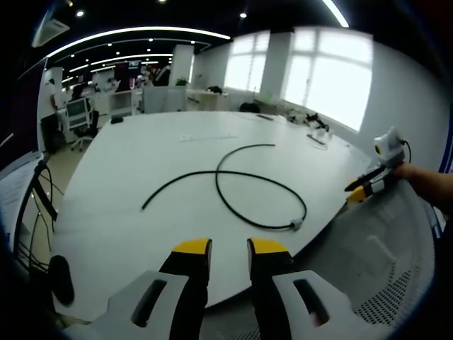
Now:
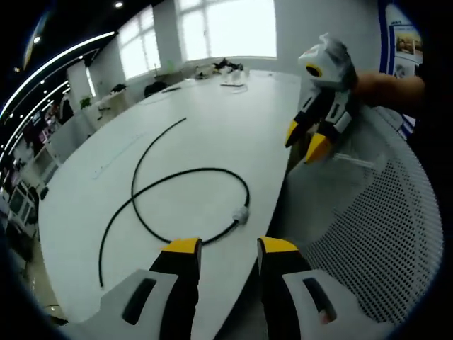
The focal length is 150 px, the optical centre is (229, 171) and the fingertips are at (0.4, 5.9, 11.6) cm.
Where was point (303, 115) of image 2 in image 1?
[363, 176]
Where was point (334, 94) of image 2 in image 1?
[384, 169]
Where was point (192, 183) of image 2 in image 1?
[267, 187]
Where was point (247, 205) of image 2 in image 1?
[303, 219]
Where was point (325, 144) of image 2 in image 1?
[362, 192]
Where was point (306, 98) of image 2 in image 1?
[371, 169]
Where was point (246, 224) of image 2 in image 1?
[296, 231]
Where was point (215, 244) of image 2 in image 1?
[270, 232]
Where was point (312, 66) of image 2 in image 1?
[377, 146]
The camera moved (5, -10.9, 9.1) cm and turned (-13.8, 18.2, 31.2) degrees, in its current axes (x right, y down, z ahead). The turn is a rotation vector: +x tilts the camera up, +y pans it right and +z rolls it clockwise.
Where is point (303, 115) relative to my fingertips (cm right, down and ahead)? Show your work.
Same point in image 1: (363, 176)
Lens distortion: too large to triangulate
Depth ~ 21.6 cm
Right of the camera ~ 12.4 cm
Down from the camera ~ -9.3 cm
From the fingertips = (right, down, depth) - fingertips = (12.4, -9.3, 21.6) - (0.4, 5.9, 11.6) = (12.0, -15.2, 10.0) cm
Is that point where the fingertips would close? no
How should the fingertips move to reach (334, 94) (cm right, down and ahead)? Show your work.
Same point in image 1: (384, 169)
Lens distortion: too large to triangulate
Depth ~ 17.6 cm
Right of the camera ~ 17.3 cm
Down from the camera ~ -12.6 cm
From the fingertips = (right, down, depth) - fingertips = (17.3, -12.6, 17.6) - (0.4, 5.9, 11.6) = (16.9, -18.5, 6.0) cm
Is that point where the fingertips would close? no
